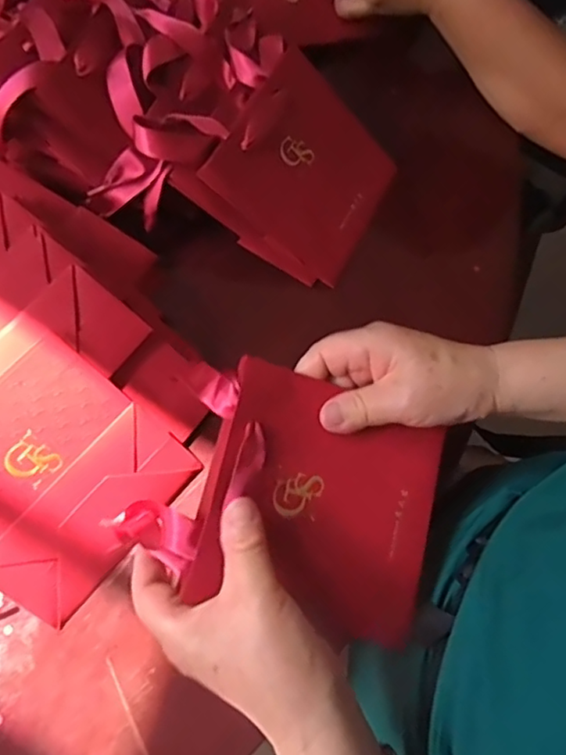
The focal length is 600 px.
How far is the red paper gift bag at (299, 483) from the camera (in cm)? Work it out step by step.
Endpoints: (133, 538), (405, 634)
Actual span ≈ 16.8 cm
Span in pixels = √((405 − 133)² + (634 − 538)²) = 288 px
Distance from the camera = focal length × actual span ÷ span in pixels = 600 × 16.8 ÷ 288 = 35.0 cm
